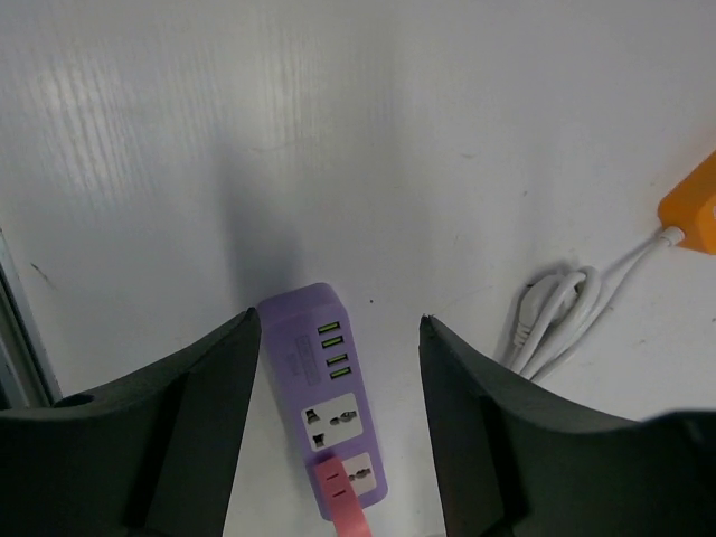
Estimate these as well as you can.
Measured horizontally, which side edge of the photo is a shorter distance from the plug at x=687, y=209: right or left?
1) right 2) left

1

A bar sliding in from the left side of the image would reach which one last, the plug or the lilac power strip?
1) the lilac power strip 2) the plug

2

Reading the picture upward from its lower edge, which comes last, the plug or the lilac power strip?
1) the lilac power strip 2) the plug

2

